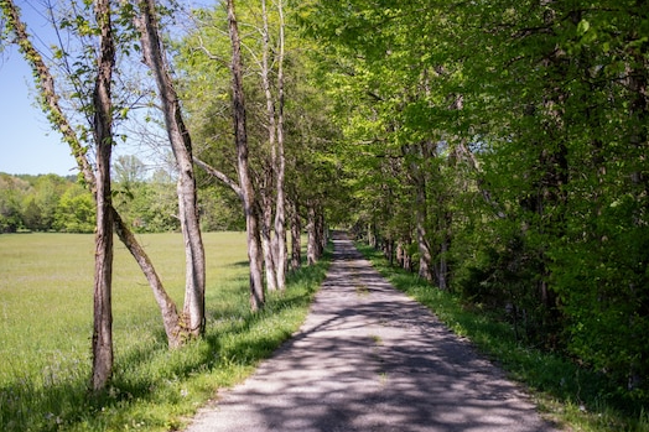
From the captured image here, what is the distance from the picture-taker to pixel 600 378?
310 inches

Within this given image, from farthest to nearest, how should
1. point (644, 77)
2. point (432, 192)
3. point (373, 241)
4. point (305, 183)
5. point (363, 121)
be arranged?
point (373, 241) → point (305, 183) → point (432, 192) → point (363, 121) → point (644, 77)

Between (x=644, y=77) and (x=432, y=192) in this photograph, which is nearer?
(x=644, y=77)

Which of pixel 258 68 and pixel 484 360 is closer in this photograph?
pixel 484 360

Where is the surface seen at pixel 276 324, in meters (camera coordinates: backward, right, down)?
(-10.76, -1.04, 2.39)

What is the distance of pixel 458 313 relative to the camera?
40.6 ft

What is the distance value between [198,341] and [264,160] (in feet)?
48.6

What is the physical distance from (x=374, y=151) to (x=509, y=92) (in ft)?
38.2

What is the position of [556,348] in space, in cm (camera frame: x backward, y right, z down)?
(-1117, 542, 309)

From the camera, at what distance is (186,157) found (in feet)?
30.2

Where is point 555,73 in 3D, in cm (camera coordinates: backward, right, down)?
(-818, 402, -248)

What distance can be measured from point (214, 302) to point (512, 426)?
15081 millimetres

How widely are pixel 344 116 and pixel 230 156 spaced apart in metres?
6.07

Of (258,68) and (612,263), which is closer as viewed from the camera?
(612,263)

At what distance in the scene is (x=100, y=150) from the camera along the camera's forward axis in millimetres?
6141

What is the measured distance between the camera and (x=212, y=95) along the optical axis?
50.9 ft

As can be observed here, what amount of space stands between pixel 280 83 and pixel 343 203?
16.8 m

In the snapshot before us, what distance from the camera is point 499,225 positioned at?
9.51 meters

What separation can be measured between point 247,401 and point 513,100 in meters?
7.04

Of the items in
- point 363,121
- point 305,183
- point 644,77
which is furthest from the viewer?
point 305,183

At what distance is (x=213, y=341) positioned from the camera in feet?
29.7

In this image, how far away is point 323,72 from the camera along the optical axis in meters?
17.5

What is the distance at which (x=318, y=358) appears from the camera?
8372mm
